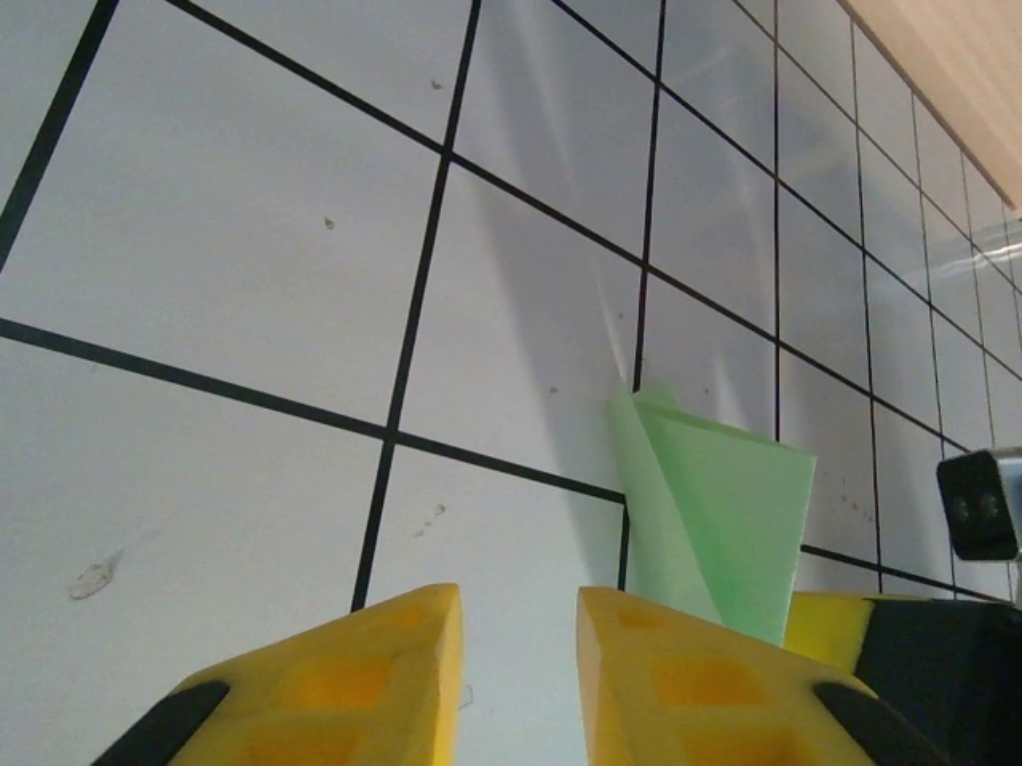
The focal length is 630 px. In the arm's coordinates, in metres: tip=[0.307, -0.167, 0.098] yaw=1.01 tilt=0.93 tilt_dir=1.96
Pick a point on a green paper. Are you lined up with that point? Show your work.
Green paper: pixel (719, 493)
Going straight down, the gripper lands at: (301, 587)
Error right in the picture ≈ 0.140 m
Error up in the picture ≈ 0.029 m
Picture right, in the arm's axes = (cos(yaw), sin(yaw)) = (cos(1.01), sin(1.01)) = (0.532, 0.847)
Picture up, in the arm's axes = (-sin(yaw), cos(yaw)) = (-0.847, 0.532)
Move = error right × picture right + error up × picture up = 0.140 × (0.532, 0.847) + 0.029 × (-0.847, 0.532) = (0.050, 0.134) m
Goal = tip + move = (0.307, -0.167) + (0.050, 0.134) = (0.357, -0.033) m
Distance to move = √(0.050² + 0.134²) = 0.143 m
Lined up (within 0.02 m)? 0.143 ≥ 0.02, so no
